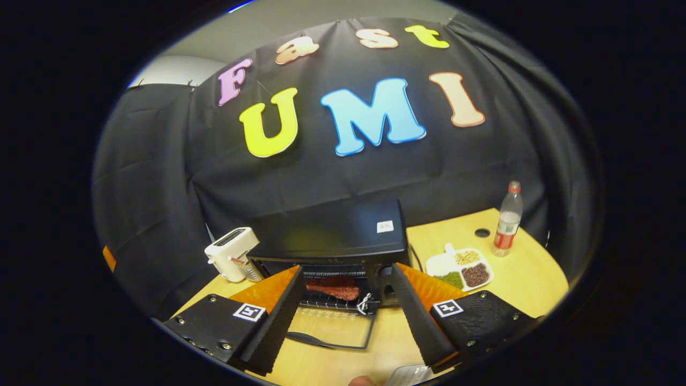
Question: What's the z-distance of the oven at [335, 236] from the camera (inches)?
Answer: Approximately 13.6 in.

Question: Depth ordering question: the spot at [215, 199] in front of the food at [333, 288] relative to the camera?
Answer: No.

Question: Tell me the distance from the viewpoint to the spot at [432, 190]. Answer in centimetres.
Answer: I'd say 62.8 cm.

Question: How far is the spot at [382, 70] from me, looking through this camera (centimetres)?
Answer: Roughly 55.1 cm from the viewpoint.

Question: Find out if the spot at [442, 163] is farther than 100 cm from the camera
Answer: No.

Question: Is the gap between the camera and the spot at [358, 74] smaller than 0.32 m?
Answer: No.

